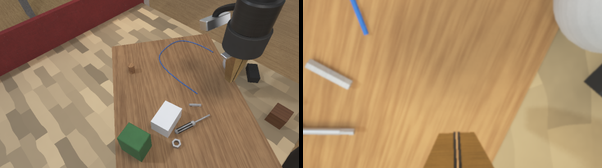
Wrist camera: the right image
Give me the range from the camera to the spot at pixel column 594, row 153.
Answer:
8.7 in from the camera.
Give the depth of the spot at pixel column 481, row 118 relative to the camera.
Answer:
Approximately 8.1 in.
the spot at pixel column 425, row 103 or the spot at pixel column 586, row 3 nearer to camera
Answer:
Going with the spot at pixel column 586, row 3.
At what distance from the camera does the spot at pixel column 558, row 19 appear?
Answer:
The camera is 5.7 in from the spot at pixel column 558, row 19.
